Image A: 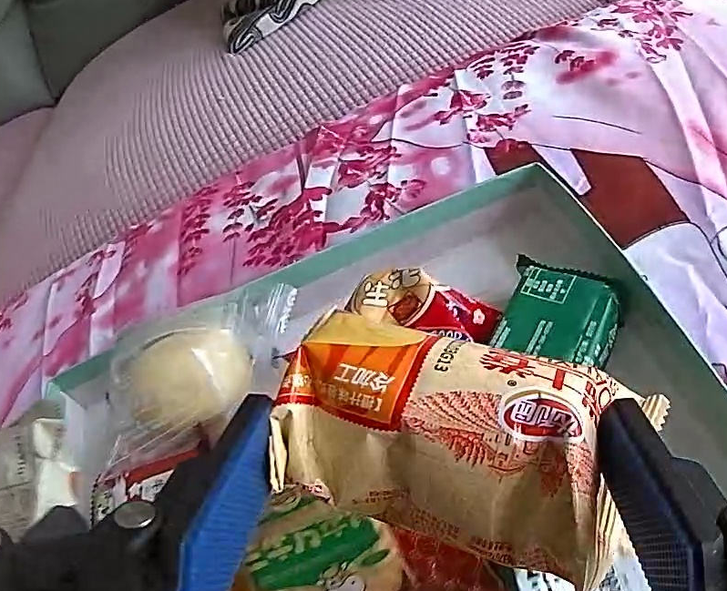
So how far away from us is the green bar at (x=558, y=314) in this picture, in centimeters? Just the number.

20.6

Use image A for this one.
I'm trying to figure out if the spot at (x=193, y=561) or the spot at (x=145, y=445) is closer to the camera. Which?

spot at (x=193, y=561)

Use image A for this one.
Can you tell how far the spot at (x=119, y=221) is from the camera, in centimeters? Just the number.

42.7

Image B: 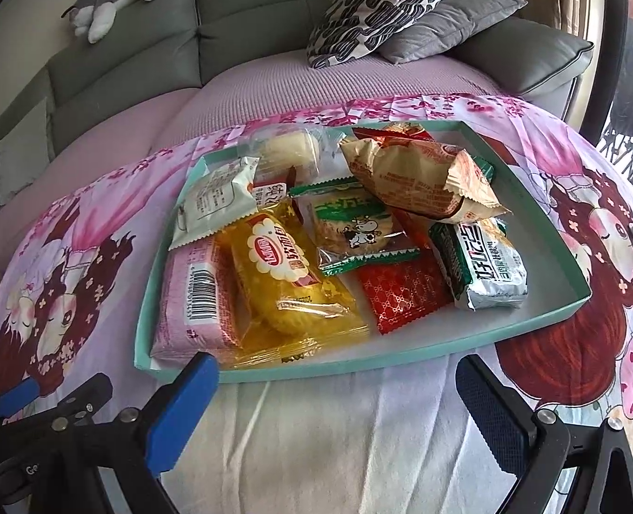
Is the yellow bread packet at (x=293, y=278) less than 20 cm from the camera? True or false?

True

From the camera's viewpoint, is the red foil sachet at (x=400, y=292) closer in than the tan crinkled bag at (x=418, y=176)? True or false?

False

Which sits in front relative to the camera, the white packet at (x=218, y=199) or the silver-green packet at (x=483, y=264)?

silver-green packet

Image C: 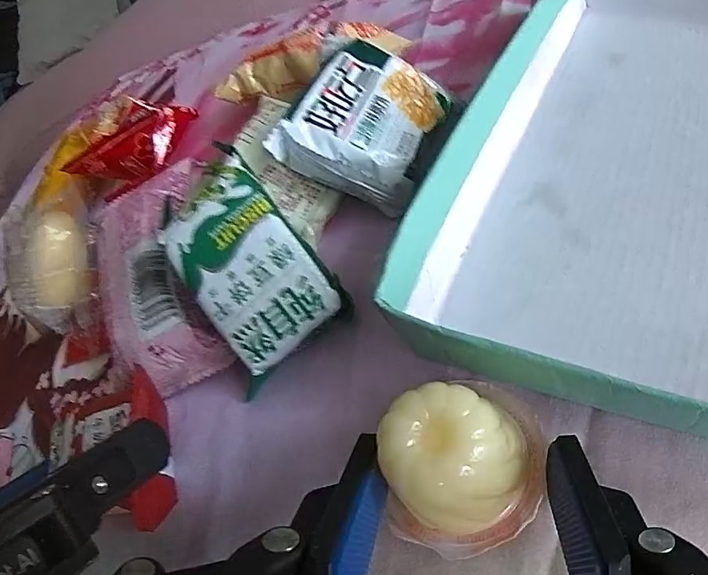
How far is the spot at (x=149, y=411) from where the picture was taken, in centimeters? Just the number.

16.2

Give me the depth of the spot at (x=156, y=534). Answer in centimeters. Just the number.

16.3

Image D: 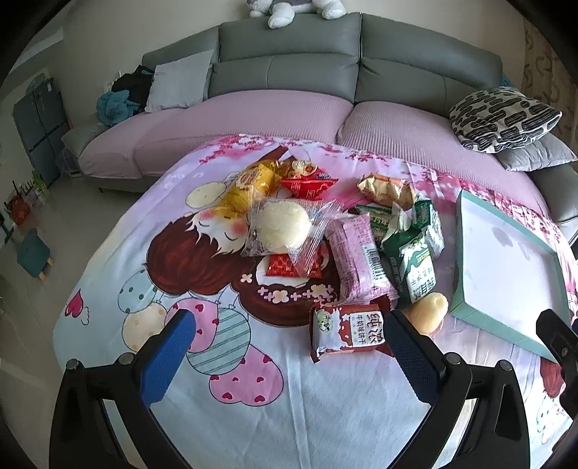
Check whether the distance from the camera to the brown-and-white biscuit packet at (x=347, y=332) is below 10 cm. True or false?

False

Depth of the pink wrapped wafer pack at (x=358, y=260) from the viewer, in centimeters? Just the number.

20.8

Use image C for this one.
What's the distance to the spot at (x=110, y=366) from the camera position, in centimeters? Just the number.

22.7

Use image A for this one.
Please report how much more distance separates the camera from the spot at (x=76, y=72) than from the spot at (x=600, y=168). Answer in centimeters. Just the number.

54.9

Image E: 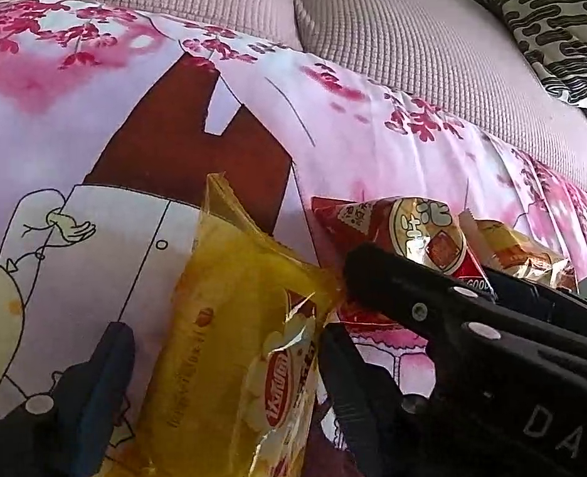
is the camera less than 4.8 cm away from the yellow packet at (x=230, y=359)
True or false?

False

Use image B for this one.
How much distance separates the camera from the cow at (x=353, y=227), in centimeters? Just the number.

16.9

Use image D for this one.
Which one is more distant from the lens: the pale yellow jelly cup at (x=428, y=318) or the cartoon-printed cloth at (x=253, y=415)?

pale yellow jelly cup

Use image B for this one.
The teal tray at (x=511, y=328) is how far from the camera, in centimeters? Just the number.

12.5

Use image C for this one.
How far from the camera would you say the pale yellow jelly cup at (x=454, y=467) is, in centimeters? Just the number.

9.5

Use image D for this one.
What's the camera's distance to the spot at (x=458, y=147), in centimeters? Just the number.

43.1

